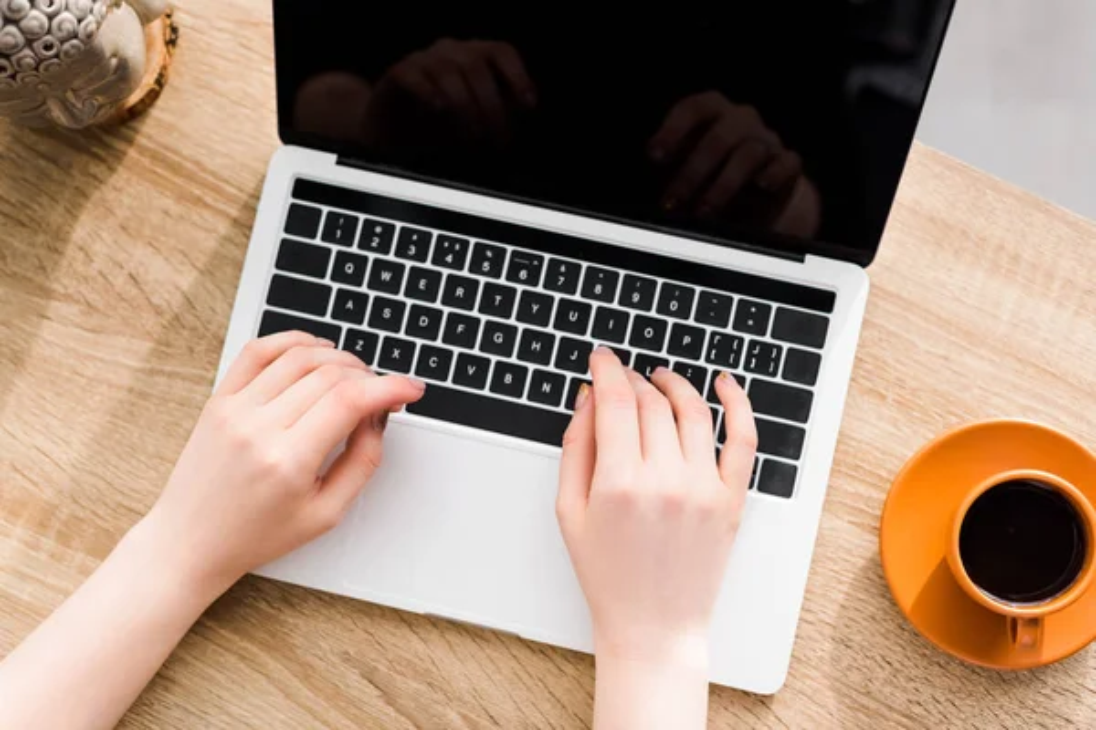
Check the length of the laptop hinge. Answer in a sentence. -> I'd guess 236 mm.
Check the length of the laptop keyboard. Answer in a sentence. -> I'd guess 274 mm.
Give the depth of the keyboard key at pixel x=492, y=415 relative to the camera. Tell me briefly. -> Somewhere near 820 mm.
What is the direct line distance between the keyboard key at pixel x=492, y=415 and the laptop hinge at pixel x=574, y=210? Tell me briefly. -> Best guess: 109 mm.
